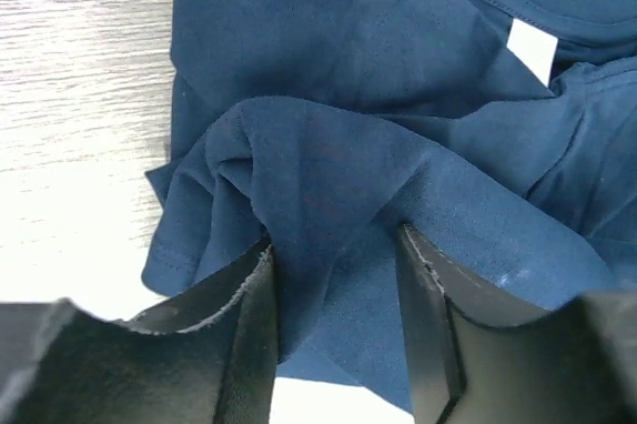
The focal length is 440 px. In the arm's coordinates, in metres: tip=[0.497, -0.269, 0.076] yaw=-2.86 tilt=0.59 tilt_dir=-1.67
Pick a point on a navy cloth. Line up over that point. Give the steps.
Navy cloth: pixel (353, 100)
Going straight down, the gripper lands at: (346, 227)
Gap right in the picture ≈ 0.013 m
Gap up in the picture ≈ 0.036 m
Picture right, in the arm's axes = (cos(yaw), sin(yaw)) = (cos(-2.86), sin(-2.86)) = (-0.961, -0.278)
Picture up, in the arm's axes = (-sin(yaw), cos(yaw)) = (0.278, -0.961)
Move = gap right × picture right + gap up × picture up = 0.013 × (-0.961, -0.278) + 0.036 × (0.278, -0.961) = (-0.002, -0.038) m
Target = tip + move = (0.497, -0.269) + (-0.002, -0.038) = (0.495, -0.307) m
Distance to move = √((-0.002)² + (-0.038)²) = 0.038 m
Lined up before the move (within 0.02 m)? 0.038 ≥ 0.02, so no
